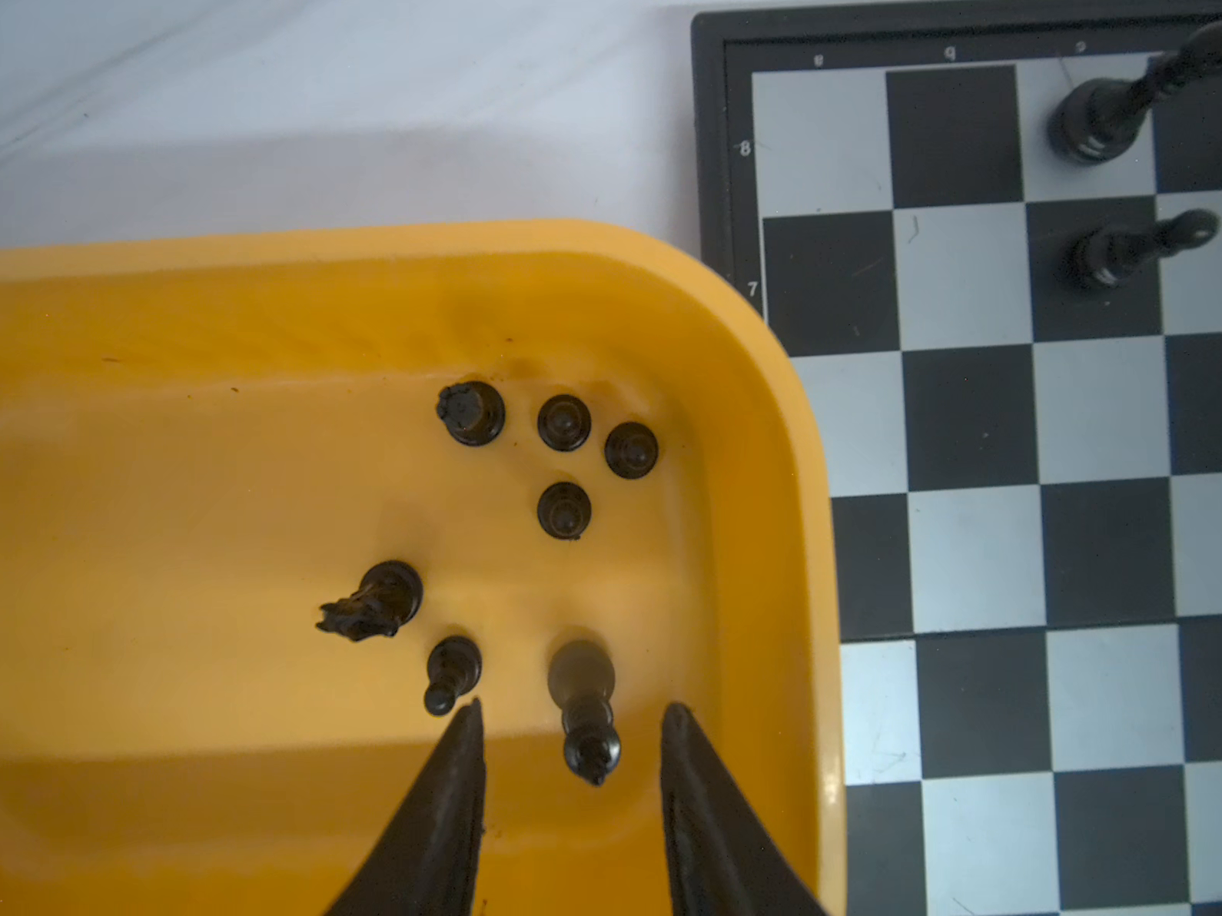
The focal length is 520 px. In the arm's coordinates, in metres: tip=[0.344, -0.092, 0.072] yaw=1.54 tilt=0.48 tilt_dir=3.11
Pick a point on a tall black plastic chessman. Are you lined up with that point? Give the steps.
Tall black plastic chessman: at (581, 689)
Going straight down, the gripper lands at: (568, 629)
Error right in the image: about 0.003 m
Error up in the image: about -0.011 m
Image right, in the arm's axes = (cos(yaw), sin(yaw)) = (cos(1.54), sin(1.54)) = (0.031, 1.000)
Image up, in the arm's axes = (-sin(yaw), cos(yaw)) = (-1.000, 0.031)
Move = error right * image right + error up * image up = 0.003 * (0.031, 1.000) + (-0.011) * (-1.000, 0.031) = (0.011, 0.003) m
Target = tip + move = (0.344, -0.092) + (0.011, 0.003) = (0.355, -0.089) m
Length of the move = sqrt(0.011^2 + 0.003^2) = 0.011 m
Lined up (within 0.02 m)? 0.011 < 0.02, so yes
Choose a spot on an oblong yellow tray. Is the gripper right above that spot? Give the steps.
Oblong yellow tray: at (321, 264)
Going straight down, the gripper lands at: (568, 629)
Error right in the image: about -0.045 m
Error up in the image: about 0.082 m
Image right, in the arm's axes = (cos(yaw), sin(yaw)) = (cos(1.54), sin(1.54)) = (0.031, 1.000)
Image up, in the arm's axes = (-sin(yaw), cos(yaw)) = (-1.000, 0.031)
Move = error right * image right + error up * image up = -0.045 * (0.031, 1.000) + 0.082 * (-1.000, 0.031) = (-0.083, -0.042) m
Target = tip + move = (0.344, -0.092) + (-0.083, -0.042) = (0.261, -0.134) m
Length of the move = sqrt((-0.083)^2 + (-0.042)^2) = 0.093 m
Lined up (within 0.02 m)? 0.093 >= 0.02, so no
